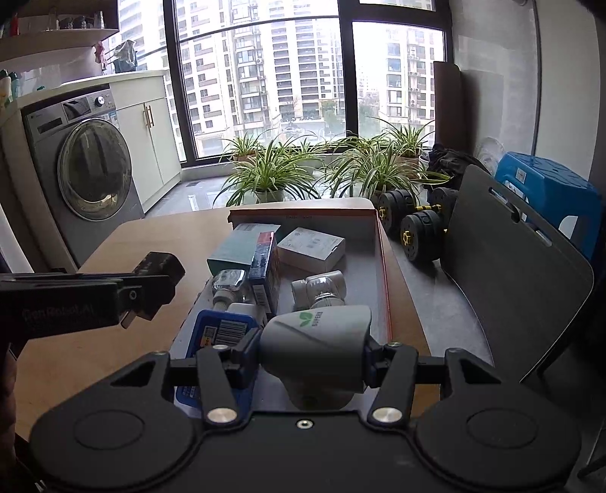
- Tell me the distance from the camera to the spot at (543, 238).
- 18.1 inches
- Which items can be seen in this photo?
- The photo shows a washing machine, potted plants, dumbbells, a table, a dark chair, and an open box containing bottles and small cartons.
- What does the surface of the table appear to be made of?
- The surface of the table appears to be made of wood.
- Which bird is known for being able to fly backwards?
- The hummingbird
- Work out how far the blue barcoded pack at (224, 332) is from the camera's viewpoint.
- 9.1 inches
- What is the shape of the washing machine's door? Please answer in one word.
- Round
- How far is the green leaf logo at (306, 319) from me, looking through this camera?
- 5.0 inches
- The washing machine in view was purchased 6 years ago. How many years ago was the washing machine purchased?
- The washing machine was purchased 6 years ago.
